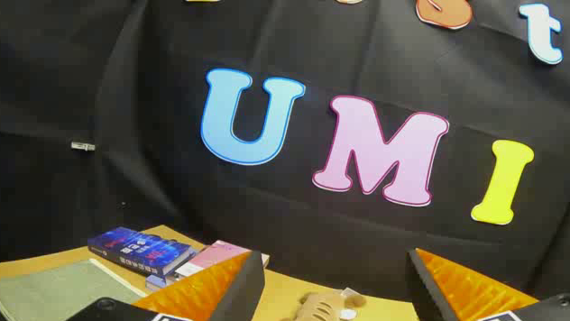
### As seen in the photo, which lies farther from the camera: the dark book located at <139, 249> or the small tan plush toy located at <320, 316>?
the dark book

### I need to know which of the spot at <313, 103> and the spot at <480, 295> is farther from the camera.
the spot at <313, 103>

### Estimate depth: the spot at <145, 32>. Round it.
112 cm

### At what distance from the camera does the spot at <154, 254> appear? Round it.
68 cm

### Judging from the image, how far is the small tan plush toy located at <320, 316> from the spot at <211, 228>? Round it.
58 cm

